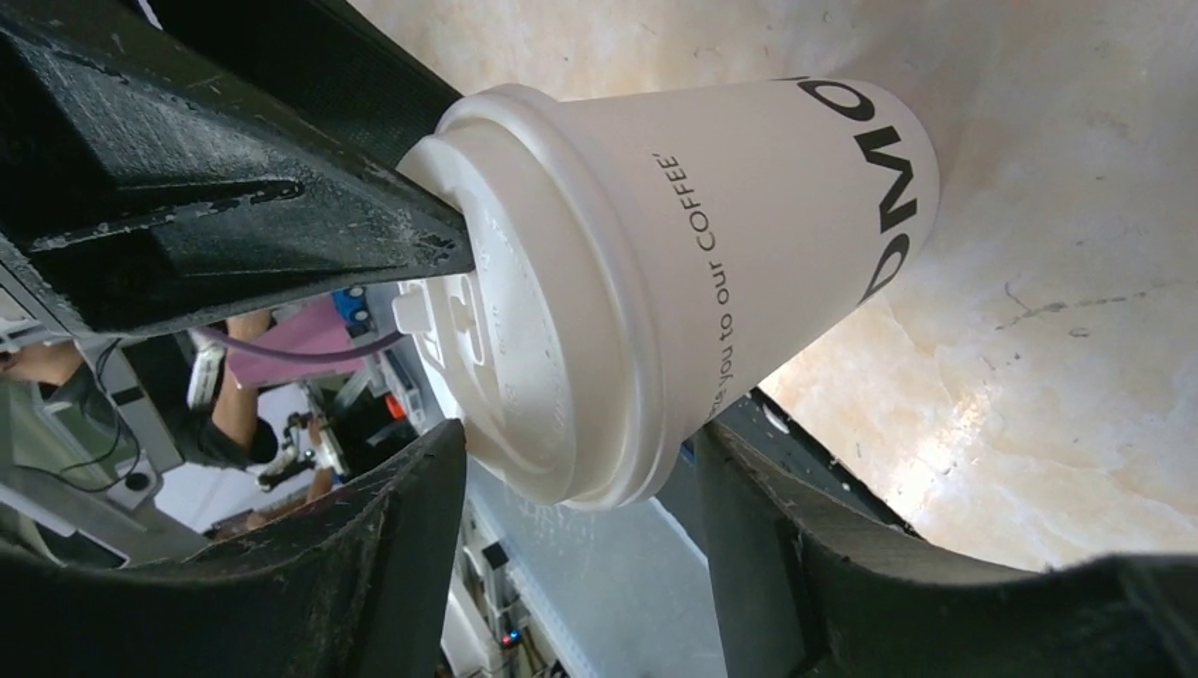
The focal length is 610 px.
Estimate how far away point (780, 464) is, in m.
0.254
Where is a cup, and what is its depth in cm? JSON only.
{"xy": [697, 218], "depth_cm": 10.5}
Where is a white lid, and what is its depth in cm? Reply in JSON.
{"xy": [513, 325], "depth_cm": 11.3}
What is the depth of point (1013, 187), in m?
0.143
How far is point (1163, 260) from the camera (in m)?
0.126
